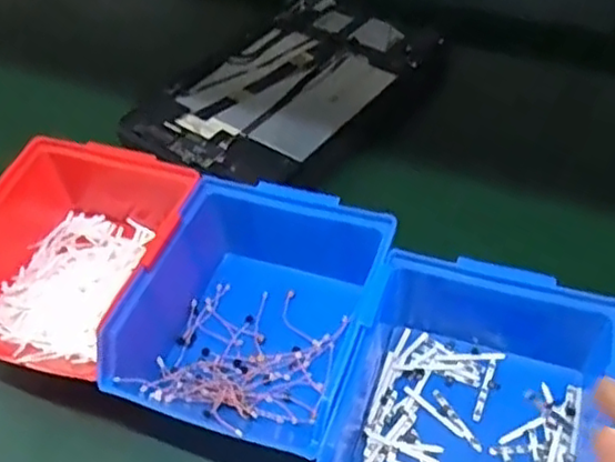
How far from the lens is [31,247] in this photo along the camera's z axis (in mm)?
449

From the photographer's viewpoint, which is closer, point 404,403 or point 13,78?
point 404,403

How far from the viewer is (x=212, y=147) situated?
504mm

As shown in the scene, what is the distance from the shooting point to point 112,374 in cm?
35.4

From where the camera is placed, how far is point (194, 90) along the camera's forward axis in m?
0.555

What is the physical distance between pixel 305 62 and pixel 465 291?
25.8cm

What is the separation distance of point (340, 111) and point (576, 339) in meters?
0.243

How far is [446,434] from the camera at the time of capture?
364 mm

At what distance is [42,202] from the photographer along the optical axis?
0.450 metres

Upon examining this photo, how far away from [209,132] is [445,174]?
0.192 metres

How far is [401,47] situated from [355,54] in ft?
0.129

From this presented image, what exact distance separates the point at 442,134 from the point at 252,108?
161 millimetres

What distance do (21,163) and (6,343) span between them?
112mm

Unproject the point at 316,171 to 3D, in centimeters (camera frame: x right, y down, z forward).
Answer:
(0.7, -4.2, 49.3)

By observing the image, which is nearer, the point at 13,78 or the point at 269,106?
the point at 269,106

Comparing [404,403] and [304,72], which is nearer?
[404,403]

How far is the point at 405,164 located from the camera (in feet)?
1.802

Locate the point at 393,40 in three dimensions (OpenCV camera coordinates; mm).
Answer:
(72, -160, 588)

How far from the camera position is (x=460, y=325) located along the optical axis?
40.2cm

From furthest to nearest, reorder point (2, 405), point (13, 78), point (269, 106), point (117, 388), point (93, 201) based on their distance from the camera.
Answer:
point (13, 78)
point (269, 106)
point (93, 201)
point (2, 405)
point (117, 388)

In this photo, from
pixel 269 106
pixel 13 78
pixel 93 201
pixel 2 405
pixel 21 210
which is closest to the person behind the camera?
pixel 2 405

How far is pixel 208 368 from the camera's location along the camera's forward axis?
392mm

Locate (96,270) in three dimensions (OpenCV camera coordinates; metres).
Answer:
(-0.130, 0.024, 0.426)
